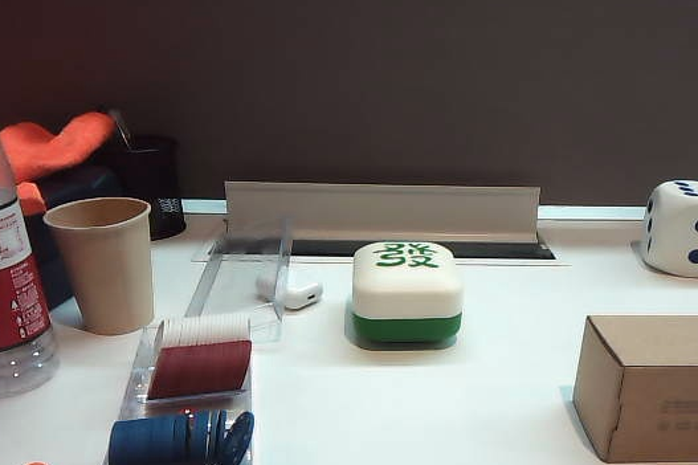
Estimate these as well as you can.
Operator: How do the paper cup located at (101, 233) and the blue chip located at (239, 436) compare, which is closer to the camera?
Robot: The blue chip.
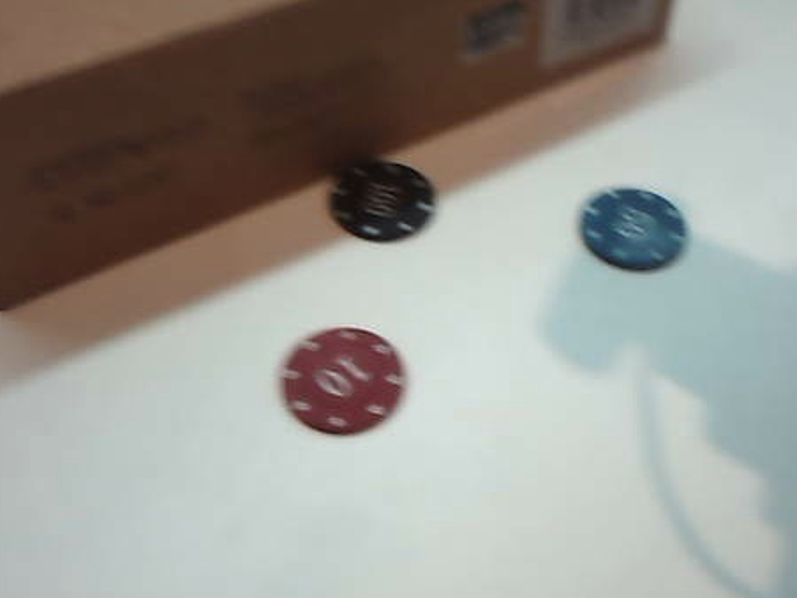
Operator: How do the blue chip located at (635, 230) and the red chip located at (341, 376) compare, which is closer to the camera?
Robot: The red chip.
